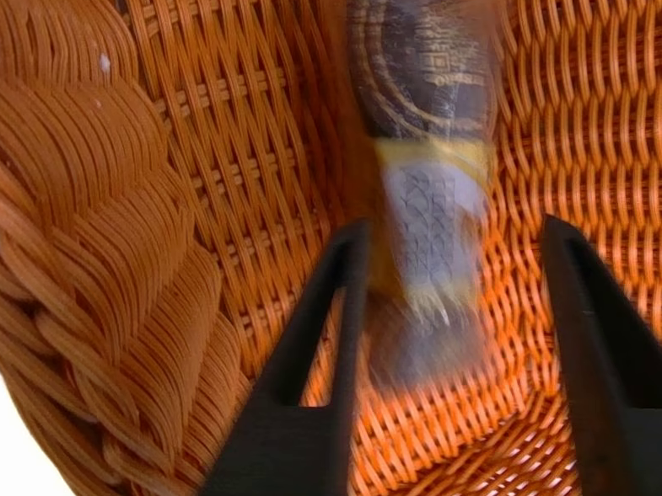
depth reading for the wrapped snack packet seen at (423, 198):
144 mm
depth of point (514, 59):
189 mm
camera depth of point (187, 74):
160 mm
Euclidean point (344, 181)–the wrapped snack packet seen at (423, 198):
49 mm
